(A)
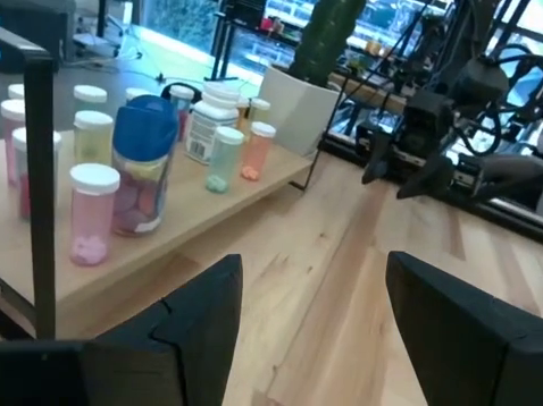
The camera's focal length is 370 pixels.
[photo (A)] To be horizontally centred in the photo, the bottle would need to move right.
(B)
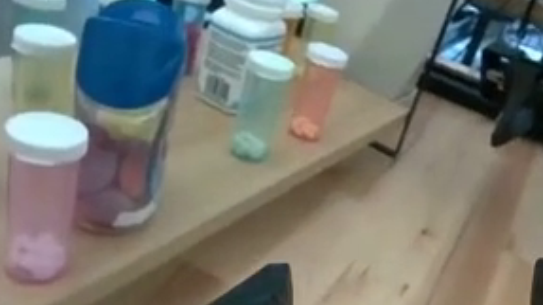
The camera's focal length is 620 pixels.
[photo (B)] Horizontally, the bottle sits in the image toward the left.
